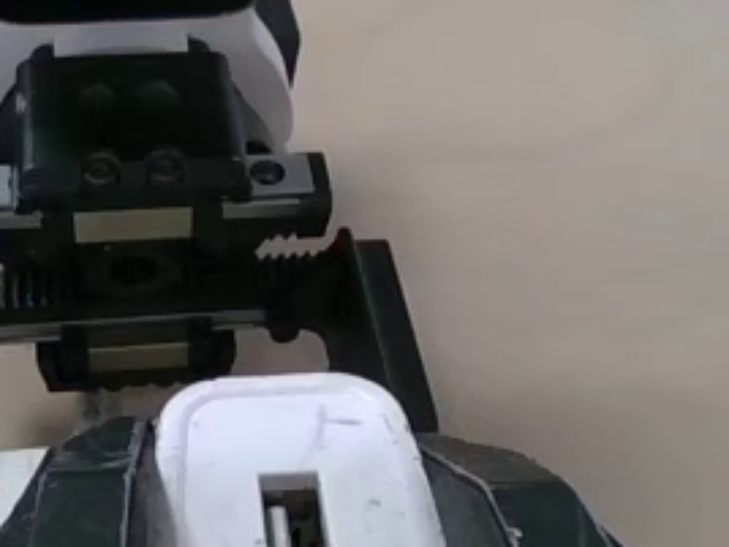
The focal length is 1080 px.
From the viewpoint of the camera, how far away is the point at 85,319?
6.88 inches

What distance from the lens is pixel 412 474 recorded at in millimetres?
86

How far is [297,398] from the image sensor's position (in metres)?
0.091

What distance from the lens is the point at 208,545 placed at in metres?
0.079

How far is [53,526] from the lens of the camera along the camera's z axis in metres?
0.072

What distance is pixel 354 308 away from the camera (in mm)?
176

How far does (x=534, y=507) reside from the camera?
78 mm

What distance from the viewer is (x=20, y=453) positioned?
0.470ft

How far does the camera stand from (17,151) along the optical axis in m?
0.164
